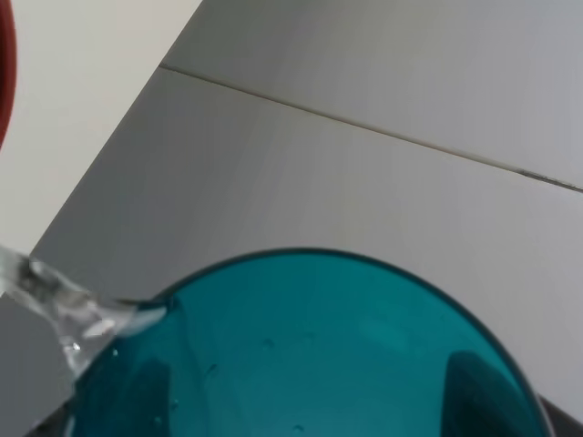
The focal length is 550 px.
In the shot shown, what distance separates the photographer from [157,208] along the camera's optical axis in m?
0.38

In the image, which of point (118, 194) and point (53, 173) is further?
point (118, 194)

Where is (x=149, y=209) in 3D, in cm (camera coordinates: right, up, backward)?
(-9.9, 0.7, -38.3)

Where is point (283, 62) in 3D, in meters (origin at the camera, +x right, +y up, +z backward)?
(-0.007, 0.120, -0.425)

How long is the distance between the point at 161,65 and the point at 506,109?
258 millimetres

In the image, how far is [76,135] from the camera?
0.855 feet

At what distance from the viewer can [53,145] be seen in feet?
0.82

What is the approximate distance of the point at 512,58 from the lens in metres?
0.41

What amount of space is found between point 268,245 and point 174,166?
9.2 centimetres

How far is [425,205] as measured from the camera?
372 millimetres

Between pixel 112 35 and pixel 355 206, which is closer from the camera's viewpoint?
pixel 112 35

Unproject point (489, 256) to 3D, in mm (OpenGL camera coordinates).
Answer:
(126, -23, -358)

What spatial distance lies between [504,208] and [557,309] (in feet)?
0.24

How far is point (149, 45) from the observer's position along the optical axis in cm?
28.6

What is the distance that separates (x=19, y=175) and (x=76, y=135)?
3.3cm

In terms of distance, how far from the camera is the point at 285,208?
0.38 metres

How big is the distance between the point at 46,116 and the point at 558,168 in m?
0.32

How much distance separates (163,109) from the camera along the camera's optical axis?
41.3cm

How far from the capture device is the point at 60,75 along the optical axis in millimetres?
240

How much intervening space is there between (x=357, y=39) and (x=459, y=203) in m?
0.15
